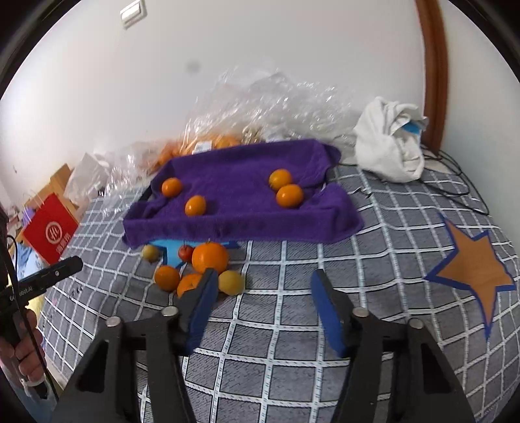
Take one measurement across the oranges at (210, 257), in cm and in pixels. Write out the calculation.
Actual span ≈ 4.3 cm
Opposite edges: (191, 257), (229, 258)
Apparent span = √((229 - 191)² + (258 - 257)²) = 38 px
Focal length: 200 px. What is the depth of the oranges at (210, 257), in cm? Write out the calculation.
Distance = focal length × actual span / apparent span = 200 × 4.3 / 38 = 22.6 cm
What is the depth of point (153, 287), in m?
0.221
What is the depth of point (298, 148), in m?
0.359
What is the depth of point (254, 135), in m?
0.415
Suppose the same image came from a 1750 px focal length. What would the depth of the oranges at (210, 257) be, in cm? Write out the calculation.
Distance = focal length × actual span / apparent span = 1750 × 4.3 / 38 = 198.0 cm
